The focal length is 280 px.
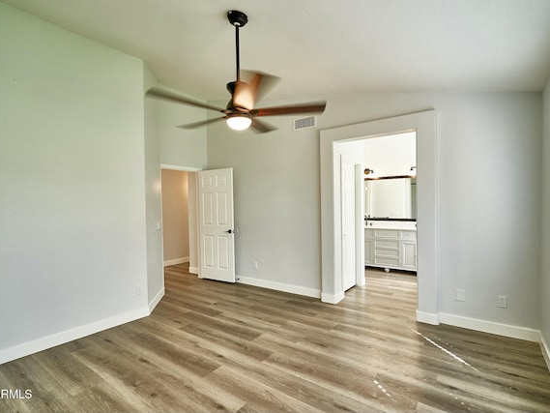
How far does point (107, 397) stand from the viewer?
2.12 meters

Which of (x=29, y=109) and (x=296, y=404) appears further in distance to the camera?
(x=29, y=109)

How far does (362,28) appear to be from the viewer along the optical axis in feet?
7.26

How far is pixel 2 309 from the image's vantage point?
259cm

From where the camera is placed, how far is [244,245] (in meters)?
5.17

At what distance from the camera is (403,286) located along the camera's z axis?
483 cm

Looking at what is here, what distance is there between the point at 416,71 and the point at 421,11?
3.32 ft

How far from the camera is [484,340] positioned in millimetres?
2951

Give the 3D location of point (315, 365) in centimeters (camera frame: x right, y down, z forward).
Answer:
(36, 141, 252)

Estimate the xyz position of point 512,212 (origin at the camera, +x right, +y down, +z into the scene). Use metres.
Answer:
(2.49, 0.06, 2.99)

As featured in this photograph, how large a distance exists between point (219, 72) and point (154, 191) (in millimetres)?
1892

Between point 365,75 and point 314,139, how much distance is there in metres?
1.30

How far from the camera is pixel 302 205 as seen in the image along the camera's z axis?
4471 millimetres

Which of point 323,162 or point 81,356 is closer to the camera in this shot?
point 81,356

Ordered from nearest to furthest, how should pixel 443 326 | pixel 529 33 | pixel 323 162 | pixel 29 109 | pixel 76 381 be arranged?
pixel 529 33
pixel 76 381
pixel 29 109
pixel 443 326
pixel 323 162

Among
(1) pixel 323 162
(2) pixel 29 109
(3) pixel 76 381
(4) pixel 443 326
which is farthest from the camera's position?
(1) pixel 323 162

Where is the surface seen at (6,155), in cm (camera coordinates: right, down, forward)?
(-252, -48, 261)

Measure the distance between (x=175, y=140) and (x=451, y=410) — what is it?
488 cm

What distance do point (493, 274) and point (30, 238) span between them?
4826 millimetres

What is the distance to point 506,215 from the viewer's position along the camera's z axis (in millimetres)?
3017

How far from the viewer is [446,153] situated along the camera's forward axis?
3277mm

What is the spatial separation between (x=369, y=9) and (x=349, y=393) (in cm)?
279

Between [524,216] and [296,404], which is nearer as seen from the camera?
[296,404]
